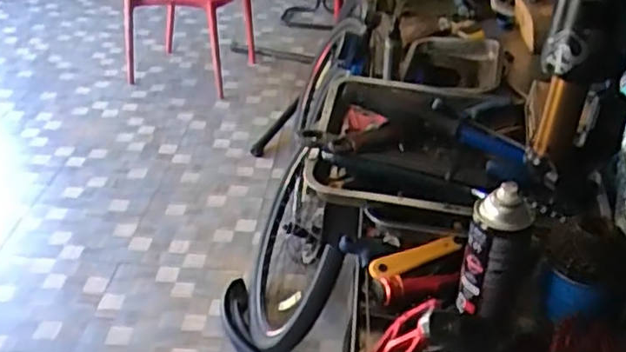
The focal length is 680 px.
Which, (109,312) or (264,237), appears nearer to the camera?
(109,312)

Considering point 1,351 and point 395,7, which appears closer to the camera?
point 395,7

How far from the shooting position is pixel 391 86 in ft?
3.60

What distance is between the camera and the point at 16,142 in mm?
2746

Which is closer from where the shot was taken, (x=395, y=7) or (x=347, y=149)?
(x=347, y=149)

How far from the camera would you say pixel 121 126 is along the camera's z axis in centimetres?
287.9

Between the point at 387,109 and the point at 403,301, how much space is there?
0.33 meters

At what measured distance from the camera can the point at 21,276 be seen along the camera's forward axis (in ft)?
6.98

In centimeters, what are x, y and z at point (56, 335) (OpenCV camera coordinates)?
(-71.1, 44.5, 192.9)

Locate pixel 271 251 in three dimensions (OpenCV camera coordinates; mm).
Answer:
(-124, 228, 2067)

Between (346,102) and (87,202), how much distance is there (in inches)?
67.12

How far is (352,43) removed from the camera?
1470 millimetres

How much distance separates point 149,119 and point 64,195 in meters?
0.56

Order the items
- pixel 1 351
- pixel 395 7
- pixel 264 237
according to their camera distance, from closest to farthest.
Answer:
1. pixel 395 7
2. pixel 1 351
3. pixel 264 237

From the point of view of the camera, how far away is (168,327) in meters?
1.98

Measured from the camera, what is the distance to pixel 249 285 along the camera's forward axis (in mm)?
2147

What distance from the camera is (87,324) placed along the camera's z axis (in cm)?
193.9

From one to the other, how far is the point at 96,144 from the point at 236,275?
3.203 ft

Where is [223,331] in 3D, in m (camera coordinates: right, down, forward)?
(-0.257, 0.450, 1.989)

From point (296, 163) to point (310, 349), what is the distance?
0.54m

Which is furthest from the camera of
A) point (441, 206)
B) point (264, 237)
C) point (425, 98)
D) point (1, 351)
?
point (264, 237)

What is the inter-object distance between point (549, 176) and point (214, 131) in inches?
91.92

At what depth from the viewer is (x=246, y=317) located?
2.00 meters
